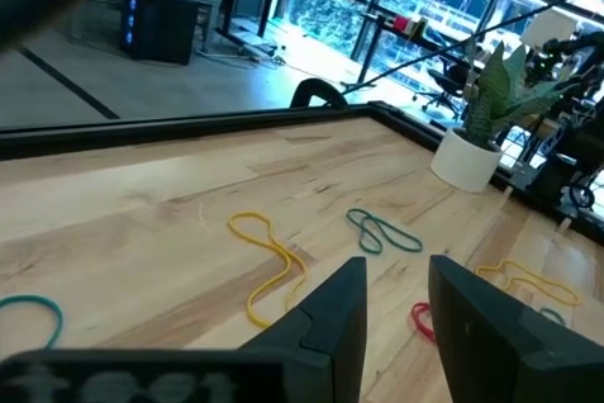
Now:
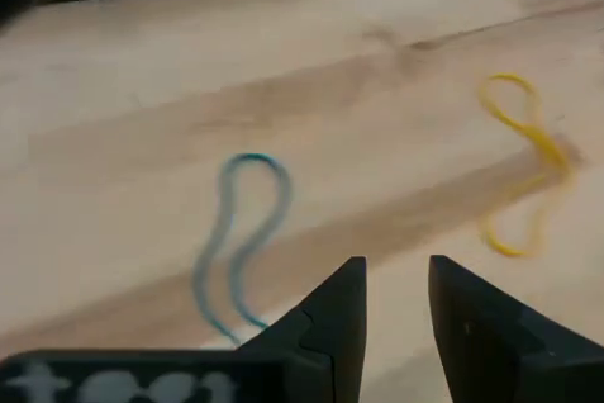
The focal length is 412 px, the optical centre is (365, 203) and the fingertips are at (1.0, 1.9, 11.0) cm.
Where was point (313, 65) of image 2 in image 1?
[77, 222]
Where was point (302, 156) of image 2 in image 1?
[72, 291]
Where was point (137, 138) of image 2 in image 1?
out of view
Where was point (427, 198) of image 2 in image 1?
[198, 302]
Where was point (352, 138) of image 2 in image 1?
[122, 271]
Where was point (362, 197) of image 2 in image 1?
[138, 312]
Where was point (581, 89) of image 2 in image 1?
[303, 216]
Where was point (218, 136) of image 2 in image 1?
out of view
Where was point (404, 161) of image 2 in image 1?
[173, 280]
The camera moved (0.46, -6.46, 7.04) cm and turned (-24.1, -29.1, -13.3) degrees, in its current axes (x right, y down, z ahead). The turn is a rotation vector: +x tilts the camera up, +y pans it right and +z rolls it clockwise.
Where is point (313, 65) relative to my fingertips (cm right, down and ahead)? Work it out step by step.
In image 1: (77, 222)
Lens distortion: small
Without the rotation = (77, 222) rotated by (24.1, 29.1, 13.3) degrees = (333, 13)
Shift in y = 13 - 65 = -52 px
Pixels from centre = 13 - 203 = -190 px
Depth = (focal length × move down - pixels from centre × move ahead) / shift = (412 × (-6.46) - (-190) × 7.04) / (-52) = (-2661.52 - (-1337.6)) / (-52) = -1323.92 / (-52) = 25.5 cm
Right of the camera = (x - centre x) × depth / focal length = (313 - 365) × 25.5 / 412 = -3.2 cm
Down from the camera = (y - centre y) × depth / focal length = (65 - 203) × 25.5 / 412 = -8.5 cm
Offset = (right, down, depth) - fingertips = (-3.2, -8.5, 25.5) - (1.0, 1.9, 11.0) = (-4.2, -10.4, 14.5) cm
Is that point where the fingertips would close? no
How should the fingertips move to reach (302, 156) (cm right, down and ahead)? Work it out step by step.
In image 1: (72, 291)
Lens distortion: small
Without the rotation = (72, 291) rotated by (24.1, 29.1, 13.3) degrees = (325, 76)
Shift in y = 76 - 156 = -80 px
Pixels from centre = 76 - 203 = -127 px
Depth = (focal length × move down - pixels from centre × move ahead) / shift = (412 × (-6.46) - (-127) × 7.04) / (-80) = (-2661.52 - (-894.08)) / (-80) = -1767.44 / (-80) = 22.1 cm
Right of the camera = (x - centre x) × depth / focal length = (302 - 365) × 22.1 / 412 = -3.4 cm
Down from the camera = (y - centre y) × depth / focal length = (156 - 203) × 22.1 / 412 = -2.5 cm
Offset = (right, down, depth) - fingertips = (-3.4, -2.5, 22.1) - (1.0, 1.9, 11.0) = (-4.4, -4.4, 11.1) cm
Is that point where the fingertips would close? no
